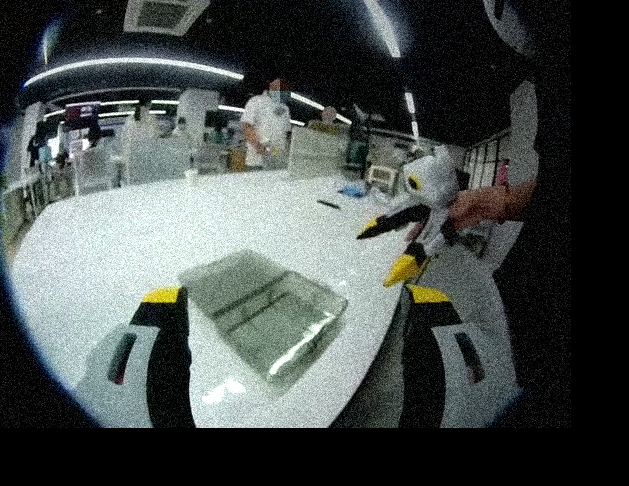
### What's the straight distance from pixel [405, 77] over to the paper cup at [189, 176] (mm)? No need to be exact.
4105 mm

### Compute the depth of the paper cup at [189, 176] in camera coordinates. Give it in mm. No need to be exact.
846 mm

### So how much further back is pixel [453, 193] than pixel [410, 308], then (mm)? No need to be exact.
125 mm

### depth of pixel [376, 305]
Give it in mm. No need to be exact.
300 mm

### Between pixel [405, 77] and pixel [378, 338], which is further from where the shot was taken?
Pixel [405, 77]

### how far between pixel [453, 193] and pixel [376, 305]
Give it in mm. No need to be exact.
238 mm

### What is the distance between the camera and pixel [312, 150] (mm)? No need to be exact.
1381 mm

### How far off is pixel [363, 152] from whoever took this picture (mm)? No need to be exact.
2004 mm

